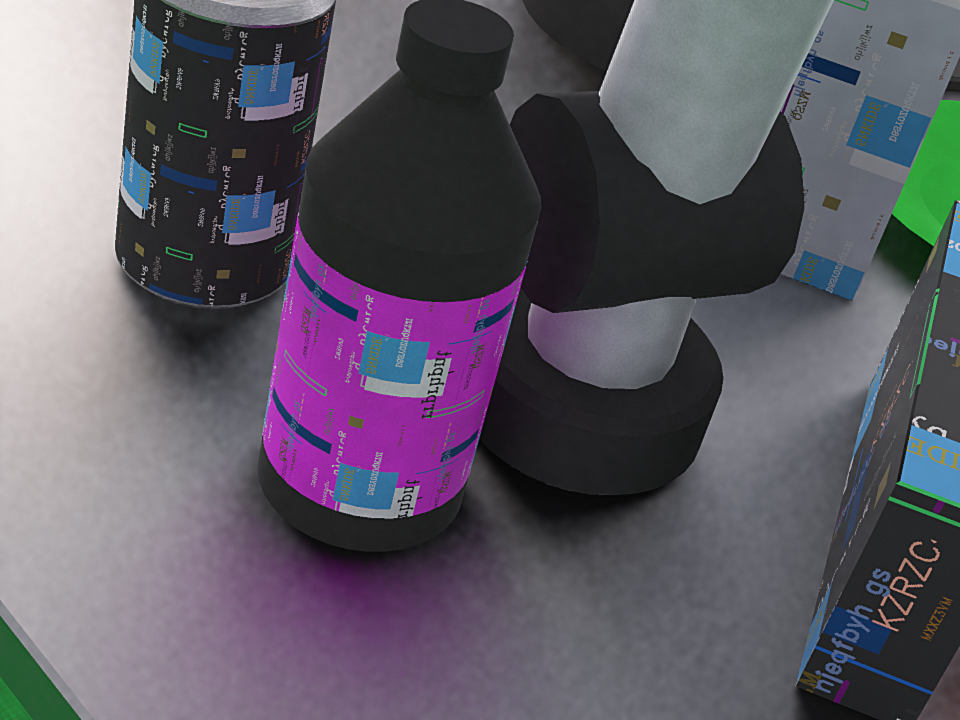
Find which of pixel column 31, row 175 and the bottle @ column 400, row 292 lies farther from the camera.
pixel column 31, row 175
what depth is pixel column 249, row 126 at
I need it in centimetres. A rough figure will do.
54 centimetres
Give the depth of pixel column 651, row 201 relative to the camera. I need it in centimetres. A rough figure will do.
49 centimetres
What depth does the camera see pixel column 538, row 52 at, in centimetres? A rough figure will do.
80 centimetres
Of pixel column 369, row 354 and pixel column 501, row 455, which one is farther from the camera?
pixel column 501, row 455
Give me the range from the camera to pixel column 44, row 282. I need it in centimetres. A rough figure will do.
58 centimetres
